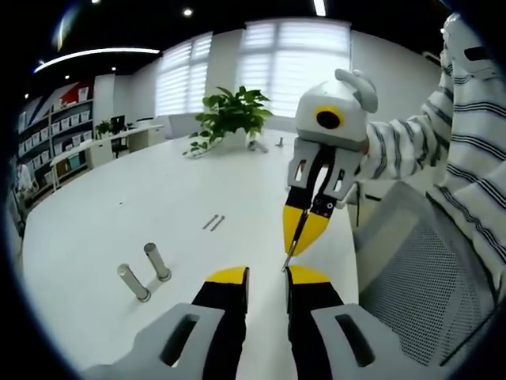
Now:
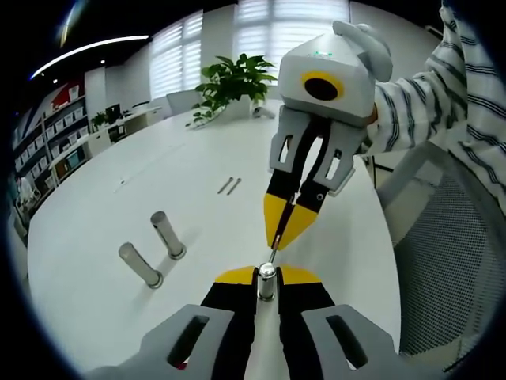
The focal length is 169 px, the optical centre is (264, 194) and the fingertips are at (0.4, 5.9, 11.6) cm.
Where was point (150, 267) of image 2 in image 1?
[141, 284]
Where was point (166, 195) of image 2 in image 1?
[158, 224]
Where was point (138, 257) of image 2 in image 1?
[132, 276]
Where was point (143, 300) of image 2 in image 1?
[133, 309]
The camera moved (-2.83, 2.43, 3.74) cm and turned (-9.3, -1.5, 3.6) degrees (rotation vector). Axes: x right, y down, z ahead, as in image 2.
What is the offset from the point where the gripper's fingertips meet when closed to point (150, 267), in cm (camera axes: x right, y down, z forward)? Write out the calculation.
In image 1: (141, 284)
Lens distortion: too large to triangulate
Depth ≈ 14.3 cm
Right of the camera ≈ -12.7 cm
Down from the camera ≈ 8.1 cm
From the fingertips = (right, down, depth) − fingertips = (-12.7, 8.1, 14.3) − (0.4, 5.9, 11.6) = (-13.1, 2.2, 2.7) cm
Would closing now pinch that exact spot? no
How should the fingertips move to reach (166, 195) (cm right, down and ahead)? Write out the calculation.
In image 1: (158, 224)
Lens distortion: too large to triangulate
Depth ≈ 28.3 cm
Right of the camera ≈ -18.8 cm
Down from the camera ≈ 0.3 cm
From the fingertips = (right, down, depth) − fingertips = (-18.8, 0.3, 28.3) − (0.4, 5.9, 11.6) = (-19.2, -5.6, 16.7) cm
Would closing now pinch that exact spot? no
